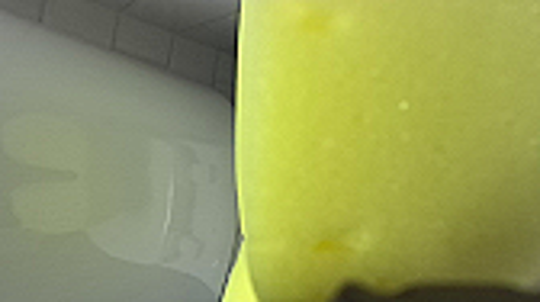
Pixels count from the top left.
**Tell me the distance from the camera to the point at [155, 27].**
Roughly 0.442 metres from the viewpoint.

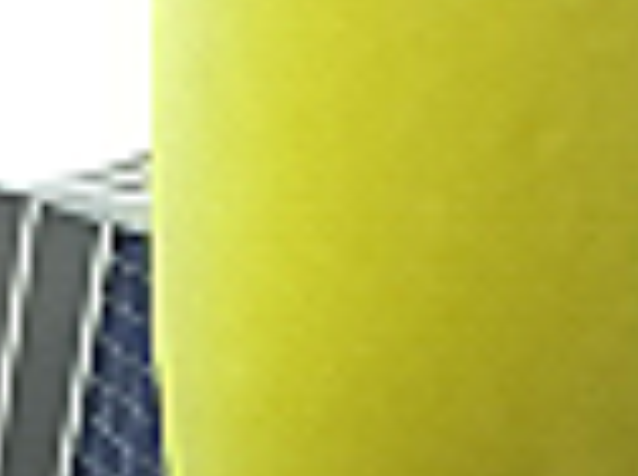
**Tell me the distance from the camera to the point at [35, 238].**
Roughly 0.963 metres from the viewpoint.

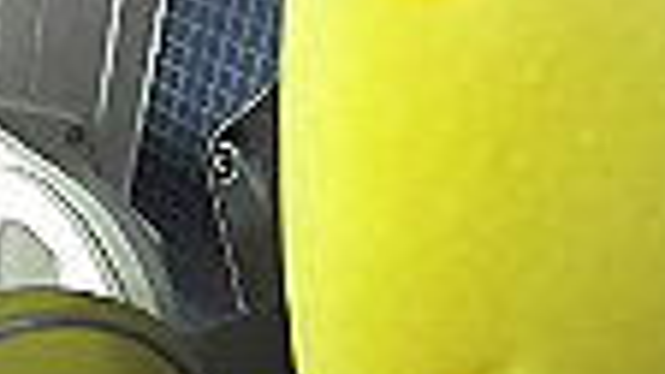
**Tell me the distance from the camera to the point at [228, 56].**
Roughly 1.069 metres from the viewpoint.

